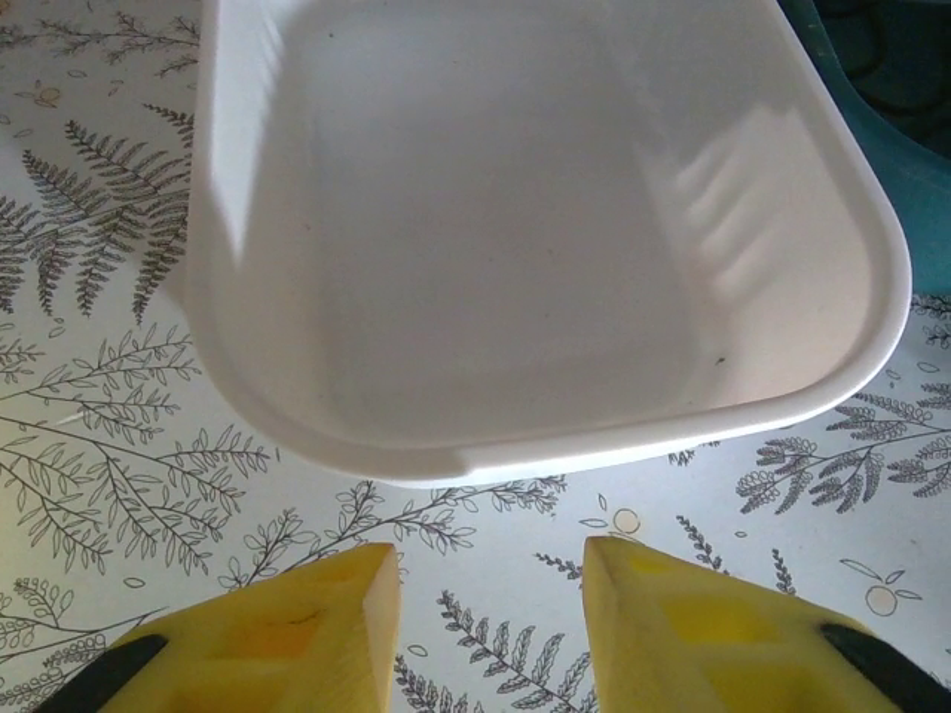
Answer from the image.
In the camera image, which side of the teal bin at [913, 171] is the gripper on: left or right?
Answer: left
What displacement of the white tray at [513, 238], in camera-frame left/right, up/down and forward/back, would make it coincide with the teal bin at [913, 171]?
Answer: right 100 millimetres; up 6 millimetres; back 58 millimetres
